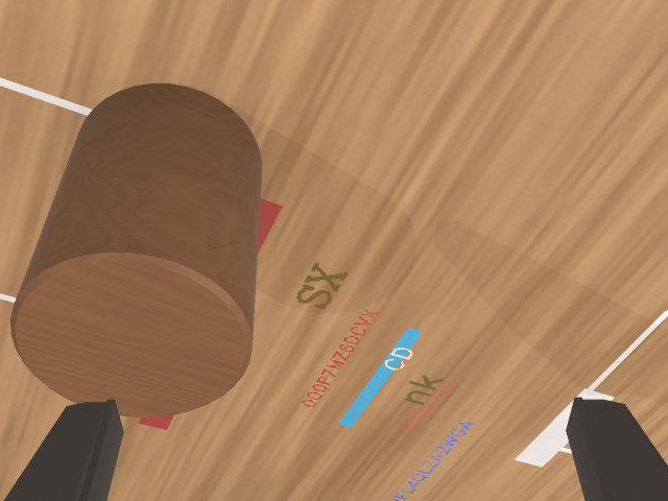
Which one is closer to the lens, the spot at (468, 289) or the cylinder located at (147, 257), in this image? cylinder located at (147, 257)
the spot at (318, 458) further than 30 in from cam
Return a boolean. false
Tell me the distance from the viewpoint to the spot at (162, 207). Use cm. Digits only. 17.0
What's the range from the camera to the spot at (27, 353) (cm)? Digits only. 17.3
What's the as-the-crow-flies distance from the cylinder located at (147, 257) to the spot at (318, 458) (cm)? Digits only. 18.2
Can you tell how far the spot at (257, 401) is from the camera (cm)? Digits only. 29.4
